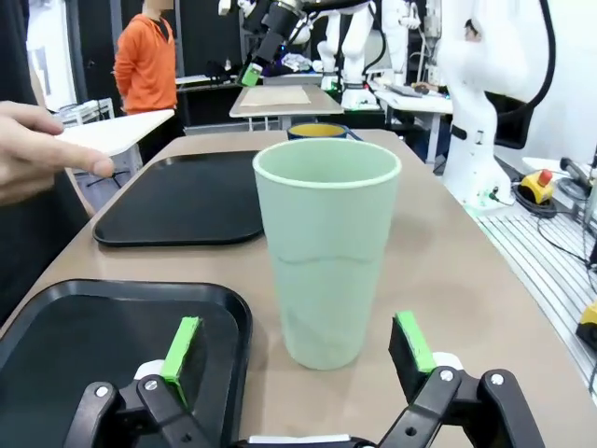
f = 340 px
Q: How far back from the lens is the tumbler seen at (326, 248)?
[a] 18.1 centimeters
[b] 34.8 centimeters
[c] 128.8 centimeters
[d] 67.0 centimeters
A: [a]
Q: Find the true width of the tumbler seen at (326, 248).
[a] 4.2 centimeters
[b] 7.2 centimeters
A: [b]
